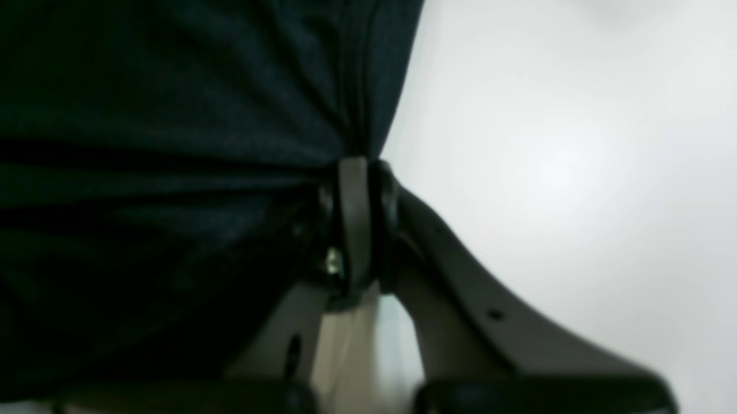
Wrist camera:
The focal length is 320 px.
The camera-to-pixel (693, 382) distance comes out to 0.115 m.
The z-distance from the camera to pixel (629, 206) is 0.115 m.
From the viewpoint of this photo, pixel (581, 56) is 0.116 m away.
